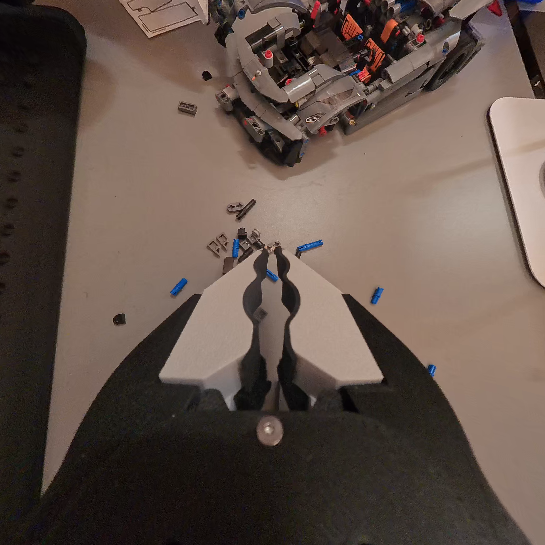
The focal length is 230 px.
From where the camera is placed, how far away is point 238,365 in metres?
0.068

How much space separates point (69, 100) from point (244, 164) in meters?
0.161

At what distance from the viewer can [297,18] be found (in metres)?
0.195

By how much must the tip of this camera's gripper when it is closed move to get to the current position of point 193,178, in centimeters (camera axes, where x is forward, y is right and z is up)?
(5.9, -7.4, 7.2)

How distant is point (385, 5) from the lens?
0.639 feet

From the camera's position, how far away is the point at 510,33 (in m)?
0.290

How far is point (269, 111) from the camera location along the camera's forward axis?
0.192 metres

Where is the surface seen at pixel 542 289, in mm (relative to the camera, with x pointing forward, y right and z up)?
(224, 265, -17)

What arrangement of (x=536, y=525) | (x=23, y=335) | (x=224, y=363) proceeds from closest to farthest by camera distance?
(x=224, y=363) < (x=23, y=335) < (x=536, y=525)

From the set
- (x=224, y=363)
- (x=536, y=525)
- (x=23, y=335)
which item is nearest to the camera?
(x=224, y=363)

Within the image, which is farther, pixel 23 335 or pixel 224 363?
pixel 23 335

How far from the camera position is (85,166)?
0.203 metres

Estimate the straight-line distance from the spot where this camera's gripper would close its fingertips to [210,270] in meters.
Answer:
0.071

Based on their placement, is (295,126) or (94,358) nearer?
(94,358)

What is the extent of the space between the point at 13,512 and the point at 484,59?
60.0cm

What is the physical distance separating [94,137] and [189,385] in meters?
0.254

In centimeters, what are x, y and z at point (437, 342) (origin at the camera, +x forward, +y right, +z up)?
(20.4, 14.7, -6.2)

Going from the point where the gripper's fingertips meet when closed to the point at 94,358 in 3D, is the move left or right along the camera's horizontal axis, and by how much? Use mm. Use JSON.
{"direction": "left", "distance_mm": 136}

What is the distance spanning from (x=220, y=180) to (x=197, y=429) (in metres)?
0.206

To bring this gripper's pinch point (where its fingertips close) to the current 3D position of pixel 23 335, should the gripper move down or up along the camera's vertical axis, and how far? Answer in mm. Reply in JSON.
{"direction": "down", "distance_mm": 59}

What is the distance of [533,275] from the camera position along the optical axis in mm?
224

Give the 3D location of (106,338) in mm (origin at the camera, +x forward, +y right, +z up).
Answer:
(178, -130, -51)

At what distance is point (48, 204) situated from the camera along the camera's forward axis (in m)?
0.180

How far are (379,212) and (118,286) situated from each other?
243mm

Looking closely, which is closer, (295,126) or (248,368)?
(248,368)

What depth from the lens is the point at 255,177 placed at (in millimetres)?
218
